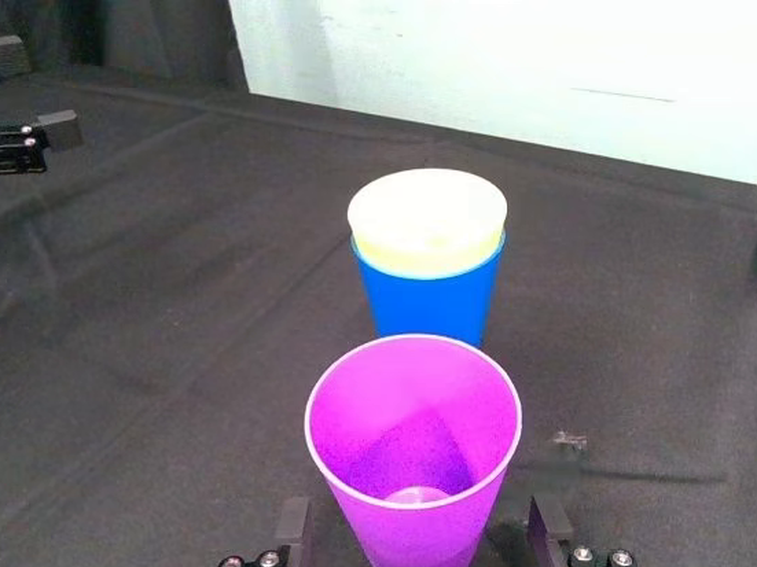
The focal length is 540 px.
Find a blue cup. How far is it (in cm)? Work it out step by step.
Position in the image: (429, 295)
Endpoints: (368, 299), (491, 296)
Apparent size = sqrt((491 - 368)^2 + (299 - 296)^2) = 123 px
Actual size ≈ 5.2 cm
Depth = focal length * actual size / apparent size = 540 * 5.2 / 123 = 22.8 cm
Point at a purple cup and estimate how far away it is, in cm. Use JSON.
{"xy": [415, 453], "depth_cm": 21.6}
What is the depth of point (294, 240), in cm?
37.6
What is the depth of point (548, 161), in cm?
42.7
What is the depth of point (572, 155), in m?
0.431
